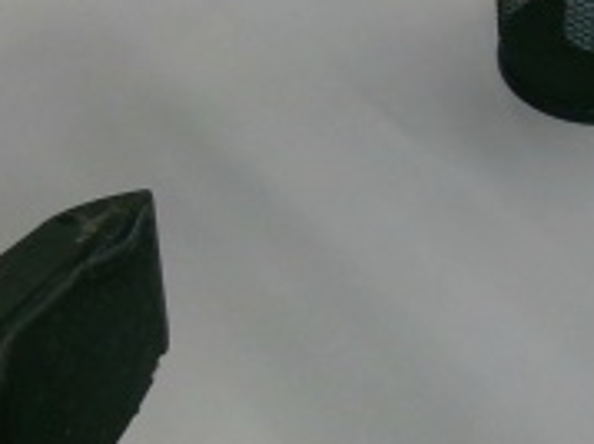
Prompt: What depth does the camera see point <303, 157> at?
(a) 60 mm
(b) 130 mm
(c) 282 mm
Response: (c) 282 mm

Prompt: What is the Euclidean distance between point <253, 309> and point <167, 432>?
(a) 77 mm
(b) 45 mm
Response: (b) 45 mm

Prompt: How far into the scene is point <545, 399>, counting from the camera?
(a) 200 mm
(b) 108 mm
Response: (a) 200 mm

